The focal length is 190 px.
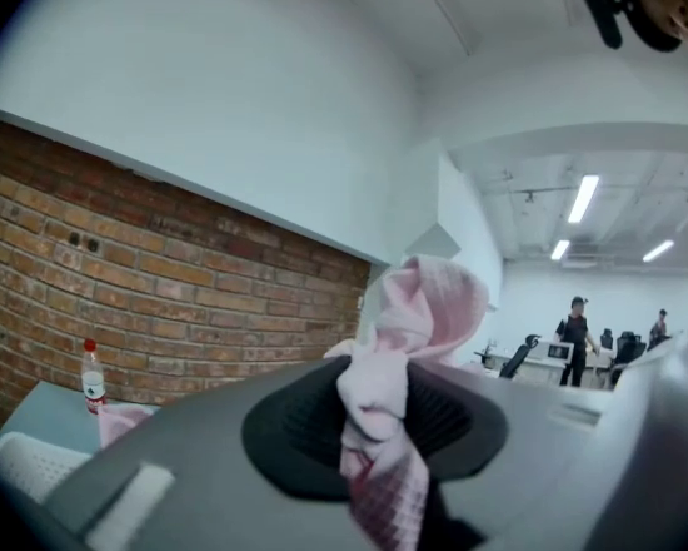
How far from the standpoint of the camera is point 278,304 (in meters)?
0.686

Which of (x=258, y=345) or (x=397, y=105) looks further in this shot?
(x=397, y=105)

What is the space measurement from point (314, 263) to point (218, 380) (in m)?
0.554

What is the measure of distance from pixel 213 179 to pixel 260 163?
0.142 meters

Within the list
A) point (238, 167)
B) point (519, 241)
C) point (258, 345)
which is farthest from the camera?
point (519, 241)

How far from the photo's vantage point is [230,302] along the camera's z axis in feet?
1.901

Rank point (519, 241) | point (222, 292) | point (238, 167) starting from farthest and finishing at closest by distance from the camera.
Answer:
point (519, 241)
point (222, 292)
point (238, 167)

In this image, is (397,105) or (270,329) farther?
(397,105)

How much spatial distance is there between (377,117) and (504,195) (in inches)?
102.41

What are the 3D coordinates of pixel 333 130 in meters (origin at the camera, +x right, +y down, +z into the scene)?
(-0.054, -0.555, 0.618)

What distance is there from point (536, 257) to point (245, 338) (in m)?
5.975

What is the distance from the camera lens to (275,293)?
2.224 ft

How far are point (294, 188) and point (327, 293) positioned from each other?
447mm

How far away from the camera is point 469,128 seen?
742mm

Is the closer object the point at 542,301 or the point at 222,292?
the point at 222,292

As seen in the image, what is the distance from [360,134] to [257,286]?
75.3cm

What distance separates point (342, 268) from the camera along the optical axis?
2.845 ft

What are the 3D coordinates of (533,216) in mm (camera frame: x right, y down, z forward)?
(3170, -982, 2170)

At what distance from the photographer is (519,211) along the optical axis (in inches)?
87.46

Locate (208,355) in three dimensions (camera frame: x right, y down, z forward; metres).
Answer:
(-0.441, 0.257, 0.532)

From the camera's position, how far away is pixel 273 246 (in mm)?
661

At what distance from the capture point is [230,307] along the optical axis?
1.901ft

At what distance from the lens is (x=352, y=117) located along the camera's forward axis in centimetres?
66.6
